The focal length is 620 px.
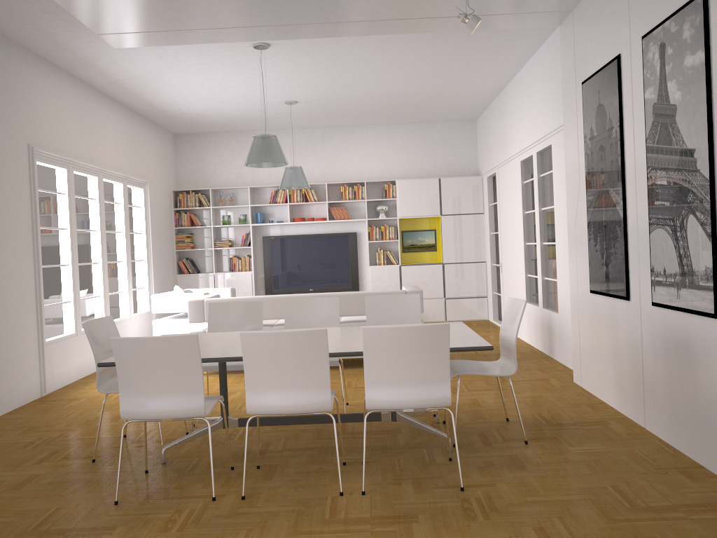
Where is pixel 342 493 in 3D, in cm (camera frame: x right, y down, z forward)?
(-9, 130, 339)

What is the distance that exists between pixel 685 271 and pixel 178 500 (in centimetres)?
318

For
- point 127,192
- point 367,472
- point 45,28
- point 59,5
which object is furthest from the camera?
point 127,192

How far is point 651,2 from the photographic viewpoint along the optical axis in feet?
13.0

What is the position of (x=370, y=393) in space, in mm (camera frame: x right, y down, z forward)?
(67, 755, 3415)

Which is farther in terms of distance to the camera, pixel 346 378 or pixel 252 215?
pixel 252 215

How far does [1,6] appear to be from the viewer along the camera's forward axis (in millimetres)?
5202

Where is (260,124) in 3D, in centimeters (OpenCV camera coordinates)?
(-165, -223, 1050)

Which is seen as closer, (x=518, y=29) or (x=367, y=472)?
(x=367, y=472)

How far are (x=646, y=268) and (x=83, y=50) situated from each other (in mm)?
5686

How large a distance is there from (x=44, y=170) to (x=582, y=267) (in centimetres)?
549

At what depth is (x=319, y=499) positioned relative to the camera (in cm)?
336

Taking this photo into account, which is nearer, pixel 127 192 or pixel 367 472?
pixel 367 472

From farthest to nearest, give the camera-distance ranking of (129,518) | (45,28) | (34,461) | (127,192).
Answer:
1. (127,192)
2. (45,28)
3. (34,461)
4. (129,518)

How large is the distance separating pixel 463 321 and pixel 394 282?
1.35 m

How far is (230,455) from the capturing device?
3864 millimetres

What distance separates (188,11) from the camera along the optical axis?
5034 mm

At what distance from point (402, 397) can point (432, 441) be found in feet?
3.41

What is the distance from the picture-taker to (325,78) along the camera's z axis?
7831mm

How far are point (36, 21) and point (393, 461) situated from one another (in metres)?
4.89

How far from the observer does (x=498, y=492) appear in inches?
132

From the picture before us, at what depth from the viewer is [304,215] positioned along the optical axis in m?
11.0

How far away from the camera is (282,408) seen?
11.1 ft
